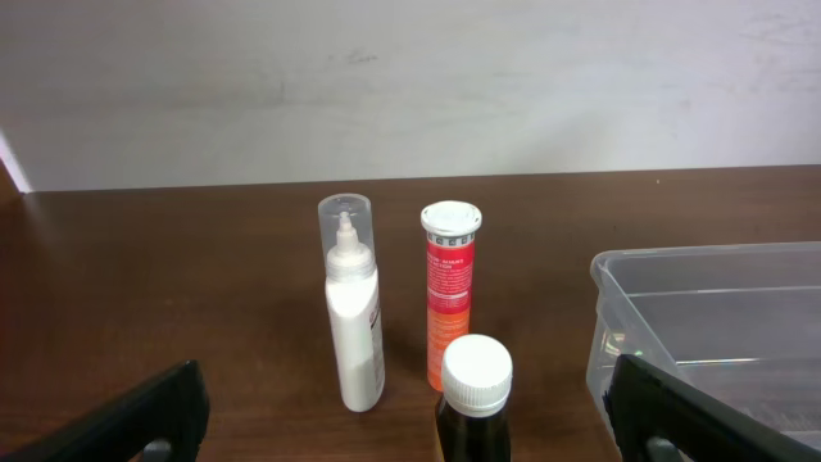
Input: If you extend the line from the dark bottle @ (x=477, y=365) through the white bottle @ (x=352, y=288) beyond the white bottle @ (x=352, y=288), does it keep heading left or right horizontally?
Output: left
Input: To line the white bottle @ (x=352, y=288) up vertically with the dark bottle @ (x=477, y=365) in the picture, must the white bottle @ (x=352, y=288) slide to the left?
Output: no
